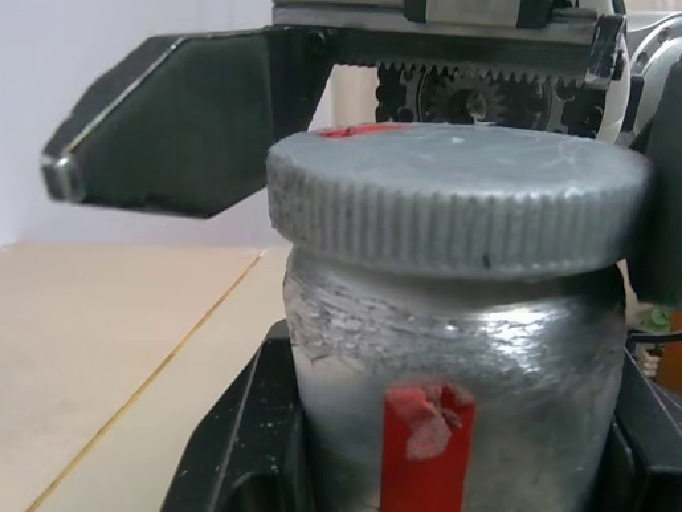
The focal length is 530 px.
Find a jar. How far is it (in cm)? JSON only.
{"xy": [454, 297], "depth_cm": 5.4}
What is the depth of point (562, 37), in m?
0.094
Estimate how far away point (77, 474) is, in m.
0.330
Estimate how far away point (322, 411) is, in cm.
6.3
